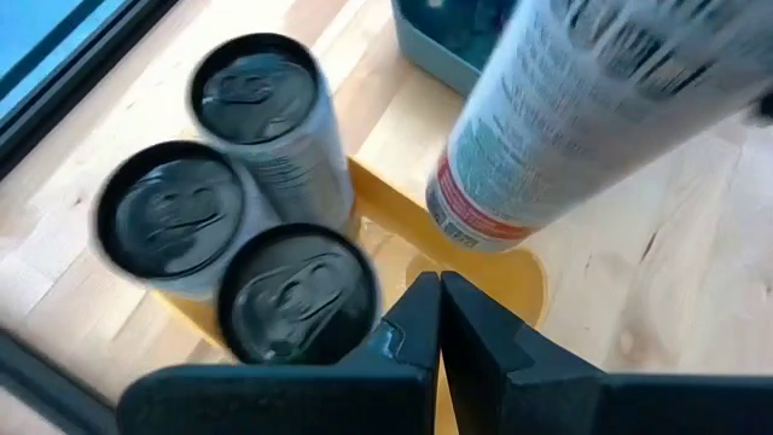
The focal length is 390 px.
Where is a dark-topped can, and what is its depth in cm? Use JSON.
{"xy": [259, 96], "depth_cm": 15.5}
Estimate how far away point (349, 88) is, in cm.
35.3
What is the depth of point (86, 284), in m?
0.29
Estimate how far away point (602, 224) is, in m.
0.32
